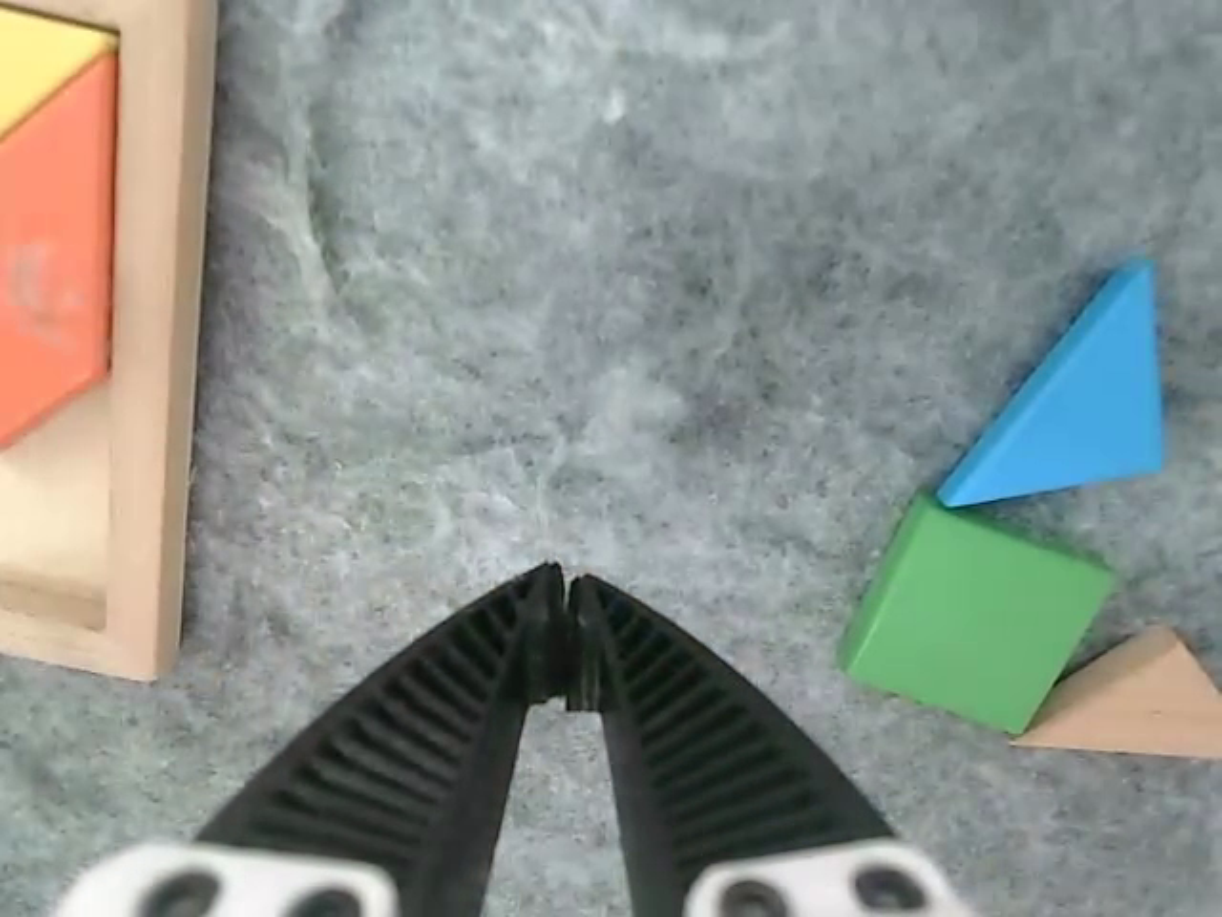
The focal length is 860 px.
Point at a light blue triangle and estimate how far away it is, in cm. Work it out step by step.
Pixel: (1083, 421)
Opposite edges: (1035, 373), (1154, 471)
Apparent size = √((1154 - 1035)² + (471 - 373)²) = 154 px
Physical size ≈ 2.6 cm
Distance = focal length × physical size / apparent size = 860 × 2.6 / 154 = 14.5 cm
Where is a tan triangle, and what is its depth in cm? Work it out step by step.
Pixel: (1142, 698)
Opposite edges: (1117, 752), (1124, 645)
Apparent size = √((1124 - 1117)² + (752 - 645)²) = 107 px
Physical size ≈ 2.1 cm
Distance = focal length × physical size / apparent size = 860 × 2.1 / 107 = 16.9 cm
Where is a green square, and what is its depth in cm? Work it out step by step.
Pixel: (974, 616)
Opposite edges: (875, 580), (1067, 659)
Apparent size = √((1067 - 875)² + (659 - 580)²) = 208 px
Physical size ≈ 3.7 cm
Distance = focal length × physical size / apparent size = 860 × 3.7 / 208 = 15.3 cm
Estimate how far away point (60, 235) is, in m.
0.13
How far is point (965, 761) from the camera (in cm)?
17.3
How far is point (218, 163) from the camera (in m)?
0.14
